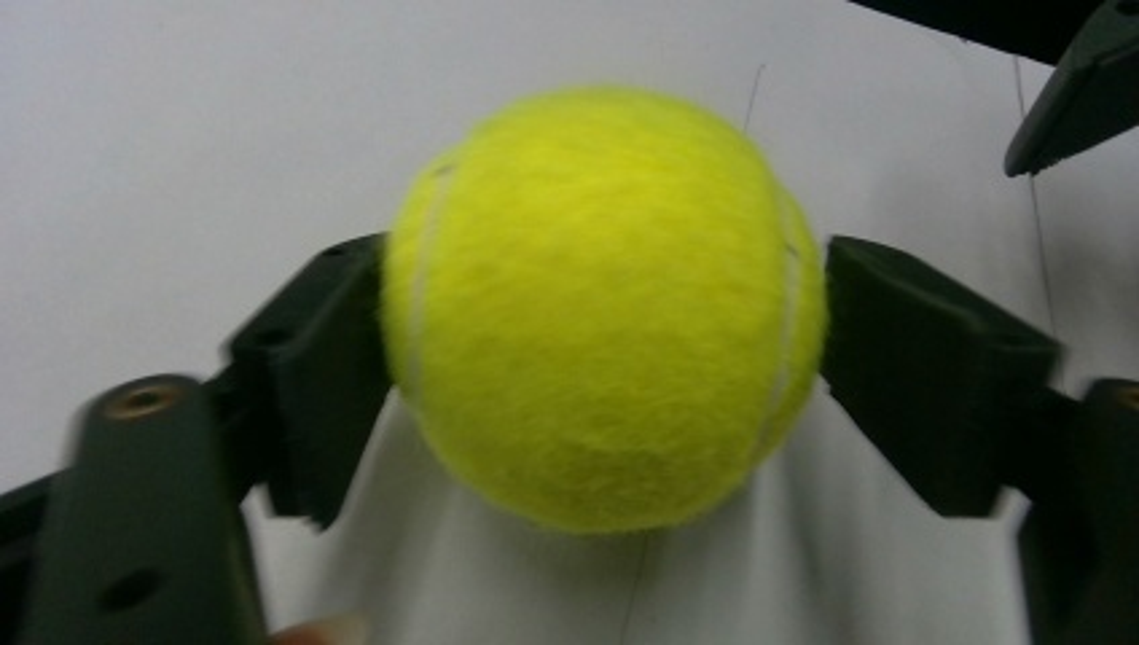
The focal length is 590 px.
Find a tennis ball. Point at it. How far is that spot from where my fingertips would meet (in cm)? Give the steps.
Where the fingertips would meet: at (595, 297), depth ≈ 10.8 cm
Tennis ball: at (605, 310), depth ≈ 6.0 cm
Forward = object depth - fingertip depth = 6.0 - 10.8 = -4.8 cm
Right of the fingertips ≈ -0.1 cm
Down from the fingertips ≈ 0.3 cm
Distance = √(forward² + right² + down²) = √((-4.8)² + (-0.1)² + 0.3²) = 4.8 cm
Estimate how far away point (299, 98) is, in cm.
15.3
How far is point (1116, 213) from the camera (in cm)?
18.8
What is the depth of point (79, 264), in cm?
11.8
